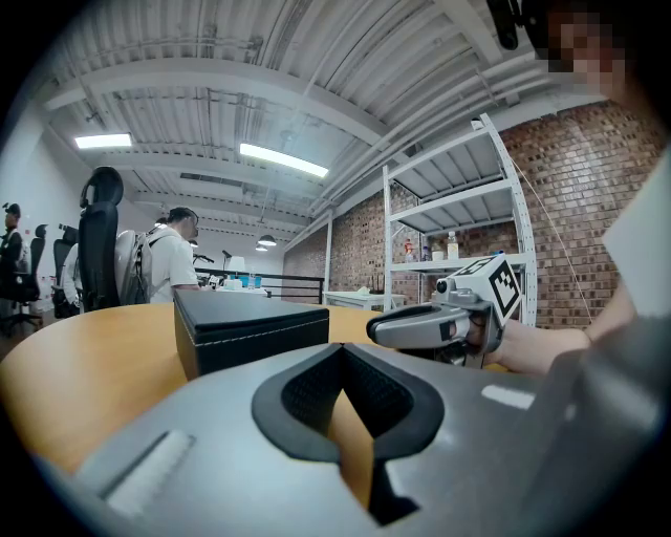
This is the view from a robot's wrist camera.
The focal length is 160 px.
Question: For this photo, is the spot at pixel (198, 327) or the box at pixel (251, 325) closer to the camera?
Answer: the spot at pixel (198, 327)

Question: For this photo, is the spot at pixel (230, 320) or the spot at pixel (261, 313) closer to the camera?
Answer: the spot at pixel (230, 320)

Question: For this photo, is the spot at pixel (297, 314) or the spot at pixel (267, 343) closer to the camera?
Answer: the spot at pixel (267, 343)

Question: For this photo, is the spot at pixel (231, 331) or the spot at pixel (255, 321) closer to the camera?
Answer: the spot at pixel (231, 331)

